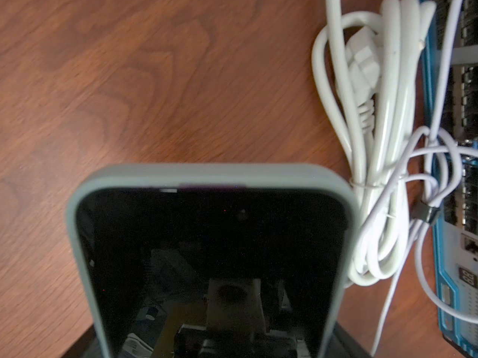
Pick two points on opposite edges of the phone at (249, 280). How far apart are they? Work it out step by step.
Physical size: about 7.5 cm
Opposite edges: (82, 280), (344, 280)
Size in the image = 344 - 82 = 262 px
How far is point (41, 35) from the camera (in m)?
0.121
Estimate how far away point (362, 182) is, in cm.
16.3
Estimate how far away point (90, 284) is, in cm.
7.4
